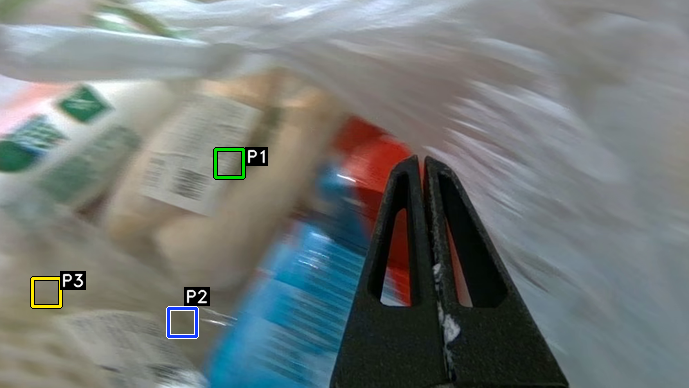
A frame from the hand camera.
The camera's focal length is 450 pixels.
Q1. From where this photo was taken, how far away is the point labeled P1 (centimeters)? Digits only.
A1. 22.8

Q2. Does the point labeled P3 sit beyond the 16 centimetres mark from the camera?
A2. yep

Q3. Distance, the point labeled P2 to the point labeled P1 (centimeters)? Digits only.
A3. 7.8

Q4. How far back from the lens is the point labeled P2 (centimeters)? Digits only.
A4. 21.6

